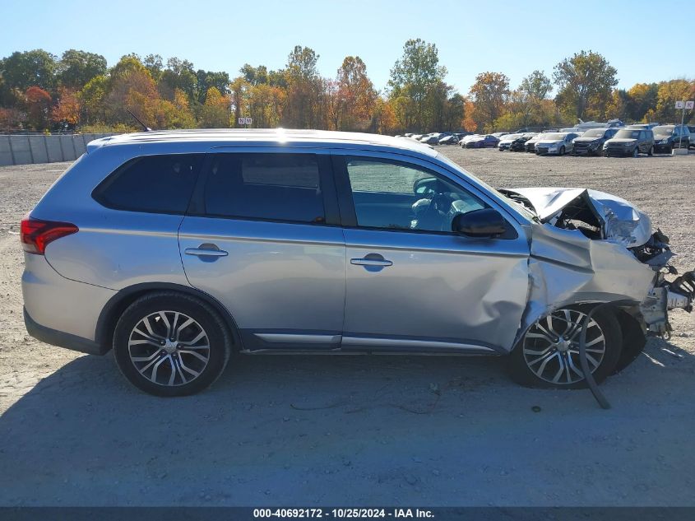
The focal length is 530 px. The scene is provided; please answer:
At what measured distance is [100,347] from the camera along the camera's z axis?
3.76 metres

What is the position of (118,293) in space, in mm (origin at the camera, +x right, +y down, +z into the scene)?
(-1572, 226, 3637)

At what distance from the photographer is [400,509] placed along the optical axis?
8.91 ft

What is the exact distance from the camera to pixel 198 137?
13.0 ft

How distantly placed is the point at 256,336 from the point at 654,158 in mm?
32119

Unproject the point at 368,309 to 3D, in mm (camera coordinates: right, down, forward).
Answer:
(148, 342, 3666)

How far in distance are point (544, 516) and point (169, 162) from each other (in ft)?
10.6

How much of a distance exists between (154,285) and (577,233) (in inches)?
118

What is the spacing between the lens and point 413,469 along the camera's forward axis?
305 cm

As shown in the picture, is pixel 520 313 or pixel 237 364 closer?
pixel 520 313

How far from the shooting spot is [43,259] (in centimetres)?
366

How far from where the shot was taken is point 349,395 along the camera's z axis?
12.7ft

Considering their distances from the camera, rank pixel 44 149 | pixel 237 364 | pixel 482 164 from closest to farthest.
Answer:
pixel 237 364 → pixel 482 164 → pixel 44 149

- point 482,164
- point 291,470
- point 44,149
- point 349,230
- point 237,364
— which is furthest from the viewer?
point 44,149

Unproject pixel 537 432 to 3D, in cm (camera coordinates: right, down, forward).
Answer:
(123, 111, 341)

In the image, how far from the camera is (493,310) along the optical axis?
3.70m

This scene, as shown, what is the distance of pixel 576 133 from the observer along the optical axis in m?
36.4

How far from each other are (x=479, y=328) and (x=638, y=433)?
1.18m

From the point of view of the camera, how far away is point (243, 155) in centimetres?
380

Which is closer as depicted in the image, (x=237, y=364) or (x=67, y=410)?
(x=67, y=410)

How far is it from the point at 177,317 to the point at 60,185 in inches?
49.5

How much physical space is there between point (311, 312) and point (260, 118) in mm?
70612
